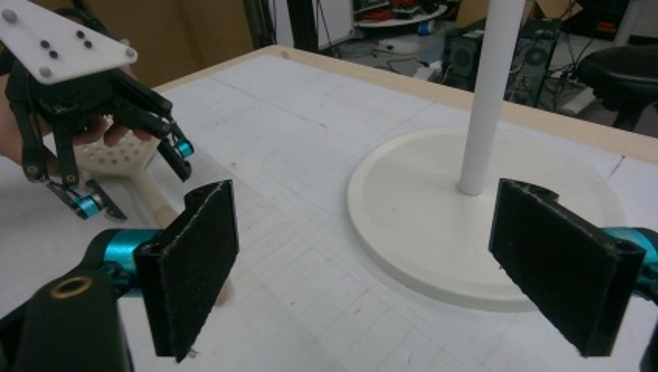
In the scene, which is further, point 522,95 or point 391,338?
point 522,95

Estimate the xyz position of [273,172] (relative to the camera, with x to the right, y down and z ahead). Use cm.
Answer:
(-5.7, -1.3, 35.1)

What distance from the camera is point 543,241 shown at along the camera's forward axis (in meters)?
0.080

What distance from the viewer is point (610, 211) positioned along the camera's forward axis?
0.241 meters

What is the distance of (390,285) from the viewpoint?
23.0cm

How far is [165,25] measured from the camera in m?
1.569

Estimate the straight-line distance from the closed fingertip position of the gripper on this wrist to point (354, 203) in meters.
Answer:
0.169

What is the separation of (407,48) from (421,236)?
2.565 m

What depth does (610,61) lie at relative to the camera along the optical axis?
3.041 ft

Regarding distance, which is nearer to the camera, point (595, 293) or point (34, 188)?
point (595, 293)

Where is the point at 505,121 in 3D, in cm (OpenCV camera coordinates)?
(20.3, -7.4, 38.6)

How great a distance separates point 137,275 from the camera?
65 mm

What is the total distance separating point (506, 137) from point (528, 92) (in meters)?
1.496

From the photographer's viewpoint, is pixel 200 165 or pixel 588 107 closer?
pixel 200 165

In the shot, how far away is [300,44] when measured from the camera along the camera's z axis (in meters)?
1.477

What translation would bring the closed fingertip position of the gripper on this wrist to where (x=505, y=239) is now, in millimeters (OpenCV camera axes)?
(41, 9, -17)

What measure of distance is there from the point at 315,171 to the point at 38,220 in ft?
0.923

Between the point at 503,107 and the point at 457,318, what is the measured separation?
12.26 inches

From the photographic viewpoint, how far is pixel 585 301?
6.8 centimetres

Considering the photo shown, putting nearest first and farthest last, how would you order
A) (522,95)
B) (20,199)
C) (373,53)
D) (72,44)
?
(72,44) → (20,199) → (522,95) → (373,53)

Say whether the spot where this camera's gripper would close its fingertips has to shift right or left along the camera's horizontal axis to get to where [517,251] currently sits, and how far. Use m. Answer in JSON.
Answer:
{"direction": "right", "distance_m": 0.042}

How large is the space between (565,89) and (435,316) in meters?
2.062

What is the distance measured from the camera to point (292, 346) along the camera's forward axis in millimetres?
205

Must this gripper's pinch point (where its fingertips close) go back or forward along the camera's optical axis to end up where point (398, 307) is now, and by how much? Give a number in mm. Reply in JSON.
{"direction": "forward", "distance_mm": 105}

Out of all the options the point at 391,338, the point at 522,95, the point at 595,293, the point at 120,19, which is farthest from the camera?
the point at 522,95

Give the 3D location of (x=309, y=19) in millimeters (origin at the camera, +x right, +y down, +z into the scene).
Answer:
(-80, -703, 1420)

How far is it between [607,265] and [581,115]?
1.928 metres
